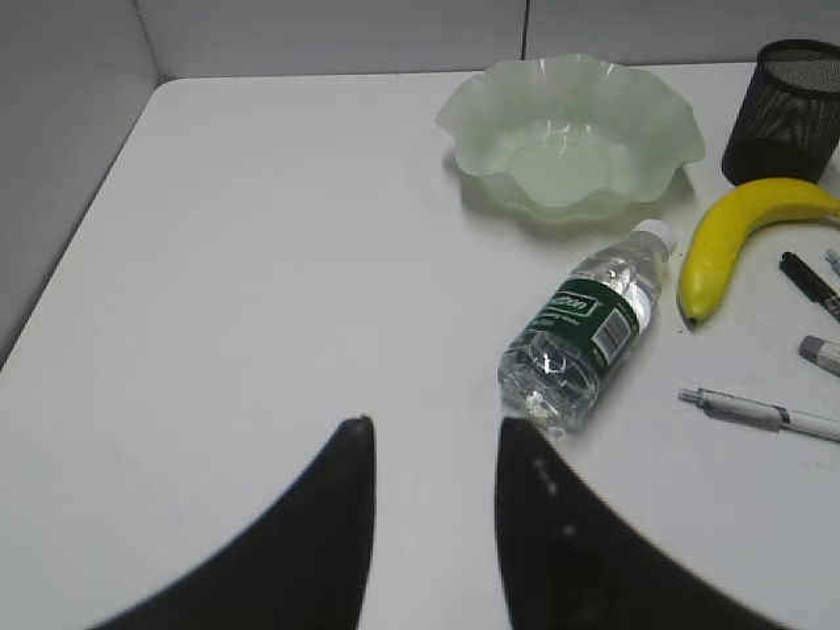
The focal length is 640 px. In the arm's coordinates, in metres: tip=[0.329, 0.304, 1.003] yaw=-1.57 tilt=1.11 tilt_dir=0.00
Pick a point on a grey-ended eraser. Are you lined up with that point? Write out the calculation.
Grey-ended eraser: at (822, 353)
Going straight down, the gripper lands: below the picture
Offset right in the picture ≈ 0.255 m
Offset up in the picture ≈ 0.202 m
Picture right, in the arm's axes = (cos(yaw), sin(yaw)) = (cos(-1.57), sin(-1.57)) = (0.001, -1.000)
Picture up, in the arm's axes = (-sin(yaw), cos(yaw)) = (1.000, 0.001)
Move = offset right × picture right + offset up × picture up = 0.255 × (0.001, -1.000) + 0.202 × (1.000, 0.001) = (0.202, -0.255) m
New position = tip + move = (0.329, 0.304) + (0.202, -0.255) = (0.531, 0.049) m
Length of the move = √(0.202² + (-0.255)²) = 0.325 m
Lined up (within 0.02 m)? 0.325 ≥ 0.02, so no
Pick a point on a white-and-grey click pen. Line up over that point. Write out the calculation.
White-and-grey click pen: at (763, 412)
Going straight down, the gripper lands: below the picture
Offset right in the picture ≈ 0.204 m
Offset up in the picture ≈ 0.160 m
Picture right, in the arm's axes = (cos(yaw), sin(yaw)) = (cos(-1.57), sin(-1.57)) = (0.001, -1.000)
Picture up, in the arm's axes = (-sin(yaw), cos(yaw)) = (1.000, 0.001)
Move = offset right × picture right + offset up × picture up = 0.204 × (0.001, -1.000) + 0.160 × (1.000, 0.001) = (0.160, -0.204) m
New position = tip + move = (0.329, 0.304) + (0.160, -0.204) = (0.489, 0.100) m
Length of the move = √(0.160² + (-0.204)²) = 0.259 m
Lined up already (within 0.02 m)? 0.259 ≥ 0.02, so no
